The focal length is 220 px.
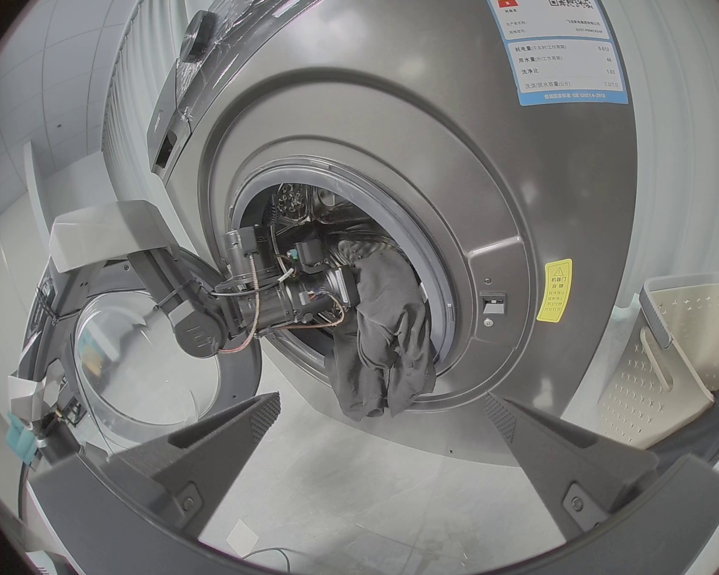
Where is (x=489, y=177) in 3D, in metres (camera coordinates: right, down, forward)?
(0.076, -0.066, 0.109)

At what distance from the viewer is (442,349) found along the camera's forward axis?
0.21 meters

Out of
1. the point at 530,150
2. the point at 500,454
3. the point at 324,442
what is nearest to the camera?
the point at 530,150

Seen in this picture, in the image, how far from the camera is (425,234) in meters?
0.16

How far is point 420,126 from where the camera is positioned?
111 millimetres

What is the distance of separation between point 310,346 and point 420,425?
0.798 feet

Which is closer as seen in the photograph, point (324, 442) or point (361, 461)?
point (361, 461)

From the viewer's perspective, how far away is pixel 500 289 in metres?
0.15

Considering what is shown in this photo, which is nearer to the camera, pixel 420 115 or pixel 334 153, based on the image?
pixel 420 115

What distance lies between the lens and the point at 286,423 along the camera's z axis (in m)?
0.65

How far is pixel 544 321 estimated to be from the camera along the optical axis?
5.40 inches

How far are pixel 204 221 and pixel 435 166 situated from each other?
0.34 m

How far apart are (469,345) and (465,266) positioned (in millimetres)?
88

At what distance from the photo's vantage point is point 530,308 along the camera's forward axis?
140 mm

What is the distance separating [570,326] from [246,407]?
0.22 metres

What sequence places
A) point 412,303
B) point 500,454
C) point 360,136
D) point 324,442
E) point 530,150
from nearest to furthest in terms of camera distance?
point 530,150
point 360,136
point 412,303
point 500,454
point 324,442

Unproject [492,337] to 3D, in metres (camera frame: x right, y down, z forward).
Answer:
(0.119, 0.045, 0.176)

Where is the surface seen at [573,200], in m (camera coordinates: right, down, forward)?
(0.122, -0.050, 0.087)

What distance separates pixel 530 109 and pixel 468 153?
4.4cm

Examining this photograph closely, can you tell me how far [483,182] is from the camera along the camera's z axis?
0.11 metres

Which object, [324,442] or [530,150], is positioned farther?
[324,442]

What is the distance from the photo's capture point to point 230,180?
232 mm

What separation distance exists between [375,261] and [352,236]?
0.33 m
